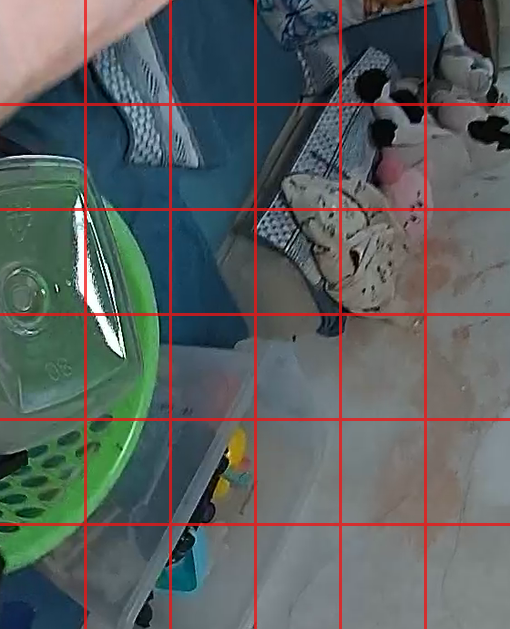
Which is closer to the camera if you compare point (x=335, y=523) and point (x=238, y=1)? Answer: Point (x=335, y=523).
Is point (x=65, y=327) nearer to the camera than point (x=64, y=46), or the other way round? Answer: Point (x=65, y=327).
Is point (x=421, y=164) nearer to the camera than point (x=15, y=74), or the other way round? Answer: Point (x=15, y=74).
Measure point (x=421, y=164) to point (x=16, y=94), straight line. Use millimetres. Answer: 1019 mm.
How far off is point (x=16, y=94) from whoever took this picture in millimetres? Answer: 292 mm.
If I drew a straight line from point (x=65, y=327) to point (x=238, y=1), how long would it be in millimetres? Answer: 1111 mm.
